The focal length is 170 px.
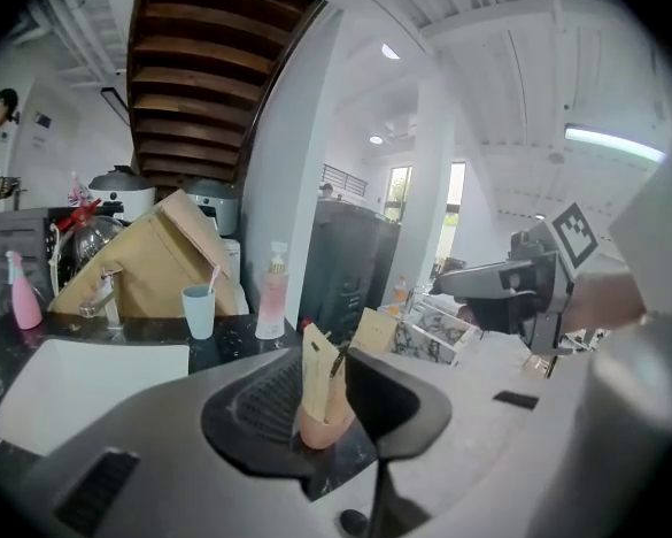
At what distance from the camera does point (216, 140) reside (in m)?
1.331

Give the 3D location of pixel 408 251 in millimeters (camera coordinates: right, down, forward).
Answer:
(542, -132, 1246)

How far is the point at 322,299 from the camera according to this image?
1.056 meters

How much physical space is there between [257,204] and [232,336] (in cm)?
130.8

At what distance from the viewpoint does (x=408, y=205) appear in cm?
123.6

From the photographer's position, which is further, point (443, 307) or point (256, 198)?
point (256, 198)

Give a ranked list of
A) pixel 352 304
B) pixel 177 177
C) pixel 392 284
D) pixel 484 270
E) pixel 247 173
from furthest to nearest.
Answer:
pixel 247 173
pixel 177 177
pixel 392 284
pixel 352 304
pixel 484 270

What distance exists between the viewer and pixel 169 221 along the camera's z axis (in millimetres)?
292

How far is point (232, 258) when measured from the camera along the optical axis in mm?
991

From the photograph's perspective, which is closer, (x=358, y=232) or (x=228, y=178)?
(x=358, y=232)

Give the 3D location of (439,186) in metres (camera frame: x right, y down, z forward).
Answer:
(0.728, -0.568, 1.050)

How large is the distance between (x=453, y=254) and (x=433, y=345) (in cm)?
531.2

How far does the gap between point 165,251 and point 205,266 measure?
4.41 inches

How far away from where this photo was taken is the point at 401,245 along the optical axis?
1287 millimetres

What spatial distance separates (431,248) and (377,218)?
0.472 m

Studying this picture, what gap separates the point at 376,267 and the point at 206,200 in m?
1.415

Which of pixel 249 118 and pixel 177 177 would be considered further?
pixel 177 177

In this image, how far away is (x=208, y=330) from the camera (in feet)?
1.196

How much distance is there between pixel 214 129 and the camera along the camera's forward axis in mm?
1261

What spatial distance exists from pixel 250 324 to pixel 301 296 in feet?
1.899

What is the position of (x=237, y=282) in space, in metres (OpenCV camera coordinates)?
(-0.655, 0.090, 1.044)

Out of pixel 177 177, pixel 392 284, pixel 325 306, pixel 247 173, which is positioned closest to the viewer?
pixel 325 306

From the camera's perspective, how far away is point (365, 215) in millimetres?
1025
